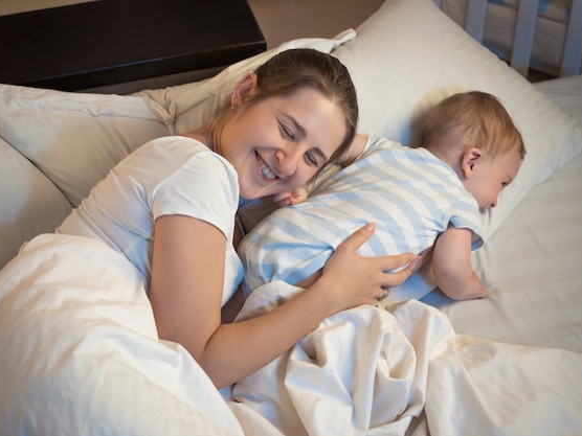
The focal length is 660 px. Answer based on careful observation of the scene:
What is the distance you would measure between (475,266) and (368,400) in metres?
0.51

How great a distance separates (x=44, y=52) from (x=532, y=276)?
1.29 metres

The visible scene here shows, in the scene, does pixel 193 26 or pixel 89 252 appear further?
pixel 193 26

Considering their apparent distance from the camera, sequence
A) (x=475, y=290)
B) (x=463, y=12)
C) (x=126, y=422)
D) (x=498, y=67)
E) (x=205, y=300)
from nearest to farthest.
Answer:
(x=126, y=422) → (x=205, y=300) → (x=475, y=290) → (x=498, y=67) → (x=463, y=12)

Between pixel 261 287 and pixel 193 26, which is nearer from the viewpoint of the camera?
pixel 261 287

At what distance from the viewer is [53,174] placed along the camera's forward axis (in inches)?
53.0

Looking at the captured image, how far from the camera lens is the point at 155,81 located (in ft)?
5.60

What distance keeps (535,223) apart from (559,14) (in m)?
0.90

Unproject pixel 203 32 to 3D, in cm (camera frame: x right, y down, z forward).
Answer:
(-23, -49, 174)

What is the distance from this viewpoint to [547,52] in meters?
2.12

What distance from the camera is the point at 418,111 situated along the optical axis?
1.51 m

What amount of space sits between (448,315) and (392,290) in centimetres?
12

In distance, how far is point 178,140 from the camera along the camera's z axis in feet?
3.51

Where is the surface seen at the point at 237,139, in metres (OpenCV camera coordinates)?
(-0.09, -0.13, 1.12)

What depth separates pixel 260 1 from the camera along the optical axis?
118 inches

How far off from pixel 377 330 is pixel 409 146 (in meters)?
0.58

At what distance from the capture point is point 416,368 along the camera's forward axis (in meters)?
1.07

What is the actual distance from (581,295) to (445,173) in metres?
0.36

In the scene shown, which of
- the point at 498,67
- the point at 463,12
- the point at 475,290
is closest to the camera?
the point at 475,290

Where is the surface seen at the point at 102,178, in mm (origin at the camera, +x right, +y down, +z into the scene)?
(-396, -83, 1389)

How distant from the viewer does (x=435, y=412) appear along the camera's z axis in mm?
1035

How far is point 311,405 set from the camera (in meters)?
1.00
